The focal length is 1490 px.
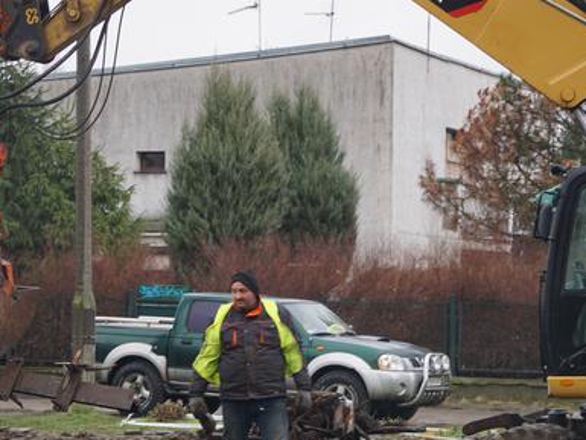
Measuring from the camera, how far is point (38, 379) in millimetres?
13353

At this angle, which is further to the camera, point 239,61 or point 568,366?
point 239,61

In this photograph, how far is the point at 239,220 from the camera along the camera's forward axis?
113 feet

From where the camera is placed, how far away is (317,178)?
36.1 meters

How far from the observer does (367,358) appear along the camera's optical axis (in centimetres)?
1986

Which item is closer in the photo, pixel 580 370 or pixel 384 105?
pixel 580 370

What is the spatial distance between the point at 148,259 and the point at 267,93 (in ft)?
40.7

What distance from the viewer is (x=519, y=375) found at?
2605 centimetres

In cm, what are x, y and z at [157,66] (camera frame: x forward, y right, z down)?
(4491, -409, -464)

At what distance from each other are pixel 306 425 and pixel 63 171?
1933 cm

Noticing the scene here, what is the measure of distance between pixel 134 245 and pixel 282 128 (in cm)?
617

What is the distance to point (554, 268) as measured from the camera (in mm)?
11246

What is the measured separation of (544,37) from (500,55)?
391mm

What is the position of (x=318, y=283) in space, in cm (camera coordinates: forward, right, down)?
(2875, 50, 123)

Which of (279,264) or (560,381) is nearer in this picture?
(560,381)

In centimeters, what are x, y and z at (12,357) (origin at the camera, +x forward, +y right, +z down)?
(1335, -249, 122)

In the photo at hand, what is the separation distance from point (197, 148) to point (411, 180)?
958cm

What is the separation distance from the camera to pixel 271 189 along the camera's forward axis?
34566mm

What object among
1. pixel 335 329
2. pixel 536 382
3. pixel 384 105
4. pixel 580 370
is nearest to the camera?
pixel 580 370

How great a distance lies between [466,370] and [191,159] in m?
10.7

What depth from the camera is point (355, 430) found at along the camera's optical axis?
1616 cm

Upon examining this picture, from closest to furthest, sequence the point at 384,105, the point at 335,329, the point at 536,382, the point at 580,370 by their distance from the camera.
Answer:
the point at 580,370, the point at 335,329, the point at 536,382, the point at 384,105

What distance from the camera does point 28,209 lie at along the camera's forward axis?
1333 inches
